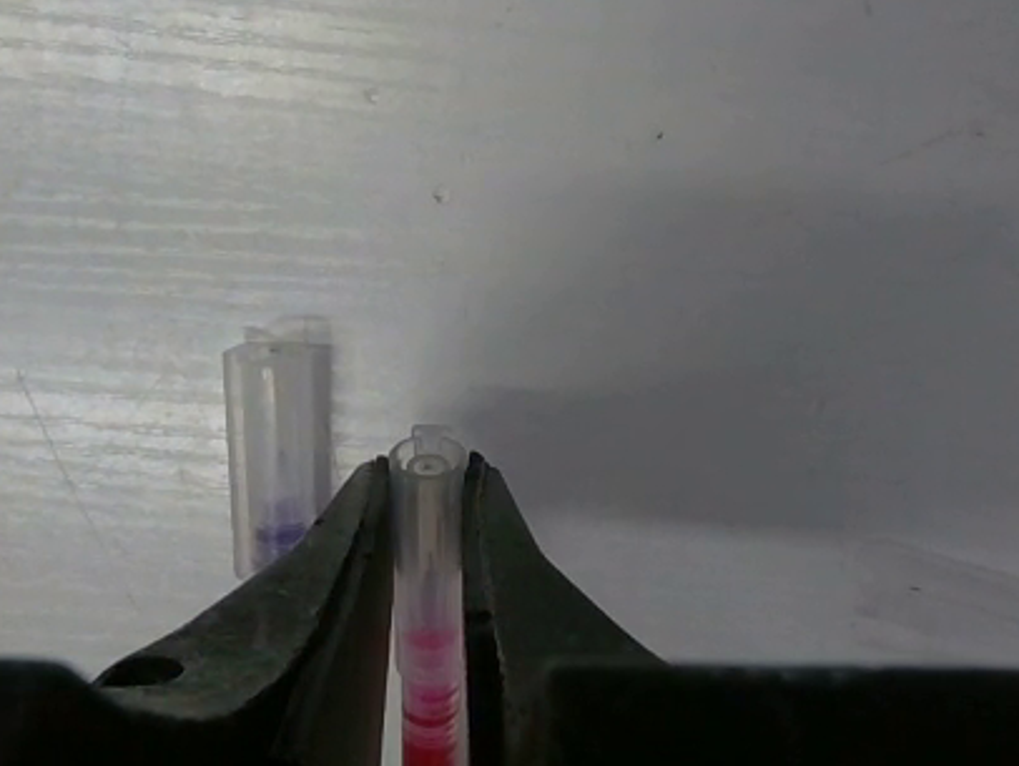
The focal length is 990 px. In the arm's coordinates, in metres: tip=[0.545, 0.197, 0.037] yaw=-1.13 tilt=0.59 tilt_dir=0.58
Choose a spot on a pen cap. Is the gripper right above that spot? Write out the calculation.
Pen cap: pixel (279, 370)
Spot straight below the gripper: (428, 487)
Error right in the image ≈ -0.027 m
Error up in the image ≈ 0.013 m
Image right, in the arm's axes = (cos(yaw), sin(yaw)) = (cos(-1.13), sin(-1.13)) = (0.427, -0.904)
Image up, in the arm's axes = (-sin(yaw), cos(yaw)) = (0.904, 0.427)
Move = error right × image right + error up × image up = -0.027 × (0.427, -0.904) + 0.013 × (0.904, 0.427) = (0.000, 0.030) m
Target = tip + move = (0.545, 0.197) + (0.000, 0.030) = (0.545, 0.227) m
Length of the move = √(0.000² + 0.030²) = 0.030 m
Lined up (within 0.02 m)? 0.030 ≥ 0.02, so no
